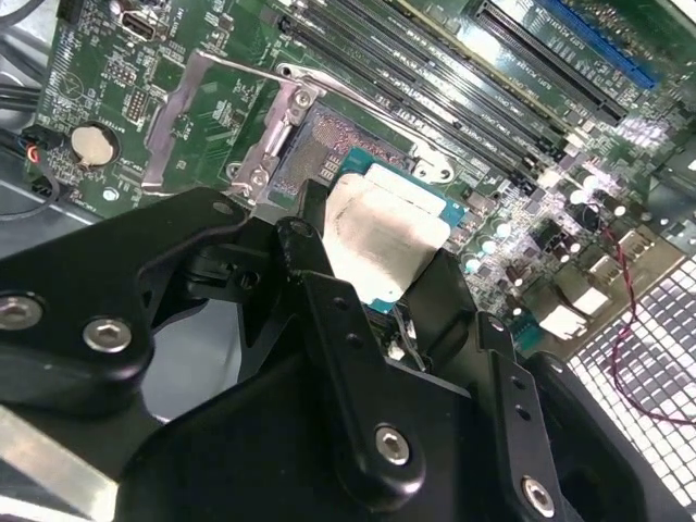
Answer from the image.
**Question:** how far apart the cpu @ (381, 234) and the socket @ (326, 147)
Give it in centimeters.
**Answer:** around 8 centimeters

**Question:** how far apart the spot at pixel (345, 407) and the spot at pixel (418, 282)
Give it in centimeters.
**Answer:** around 10 centimeters

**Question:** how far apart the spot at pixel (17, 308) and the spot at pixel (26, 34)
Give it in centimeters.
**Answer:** around 21 centimeters

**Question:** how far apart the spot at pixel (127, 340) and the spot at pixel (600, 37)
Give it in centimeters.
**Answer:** around 22 centimeters

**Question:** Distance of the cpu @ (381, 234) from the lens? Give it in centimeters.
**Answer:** around 15 centimeters

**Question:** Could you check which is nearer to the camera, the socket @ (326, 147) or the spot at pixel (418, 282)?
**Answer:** the spot at pixel (418, 282)

